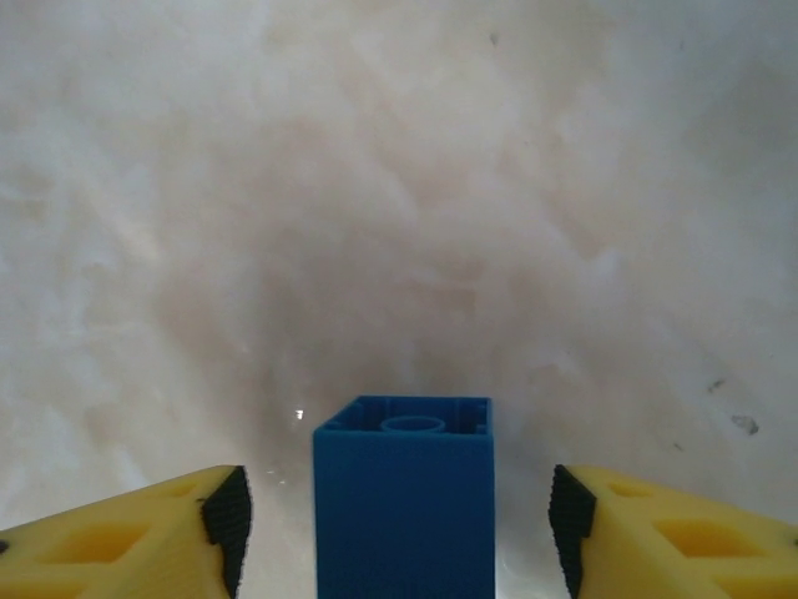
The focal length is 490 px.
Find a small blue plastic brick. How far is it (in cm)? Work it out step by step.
Location: (403, 464)
Edges: (314, 497), (493, 497)
Span in pixels = 493 − 314 = 179 px
Real span ≈ 3.1 cm
Distance from the camera = focal length × real span ÷ span in pixels = 490 × 3.1 ÷ 179 = 8.5 cm
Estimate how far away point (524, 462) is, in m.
0.111
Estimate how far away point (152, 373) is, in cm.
12.8
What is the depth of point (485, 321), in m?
0.112
